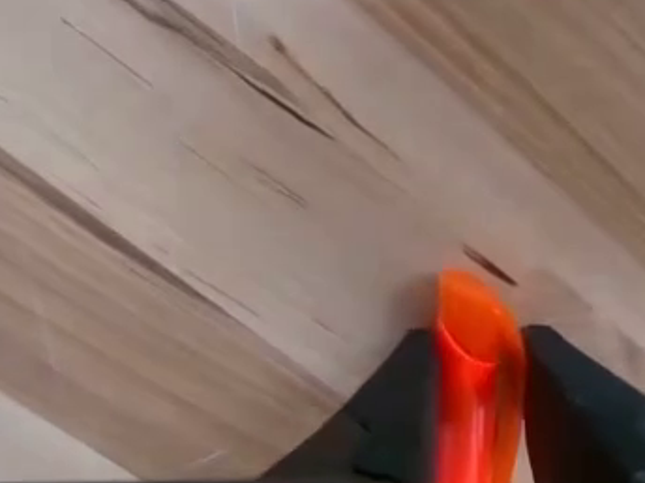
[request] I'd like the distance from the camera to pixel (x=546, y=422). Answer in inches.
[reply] 3.1 in
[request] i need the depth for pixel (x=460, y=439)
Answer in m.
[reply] 0.098 m
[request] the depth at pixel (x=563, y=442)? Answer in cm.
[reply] 7.1 cm
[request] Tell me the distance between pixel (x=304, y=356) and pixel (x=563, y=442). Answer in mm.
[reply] 52 mm
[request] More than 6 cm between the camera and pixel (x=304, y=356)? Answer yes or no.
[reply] yes
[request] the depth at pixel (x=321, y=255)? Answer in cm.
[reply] 10.4 cm
